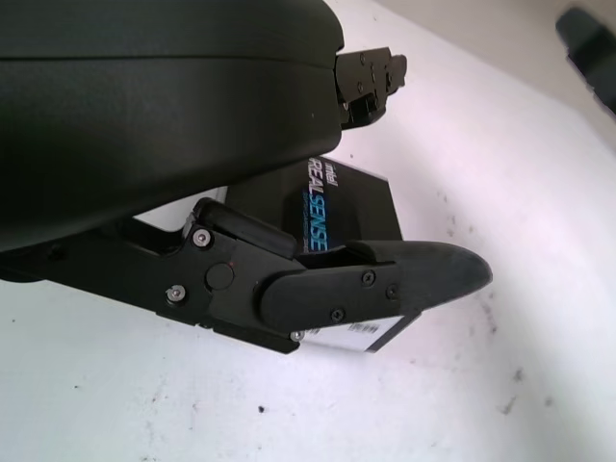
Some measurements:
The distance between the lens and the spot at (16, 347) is 102 millimeters.
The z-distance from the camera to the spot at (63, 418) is 100 millimeters.
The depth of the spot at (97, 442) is 101 millimeters.
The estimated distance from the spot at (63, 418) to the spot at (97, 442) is 11 millimeters.
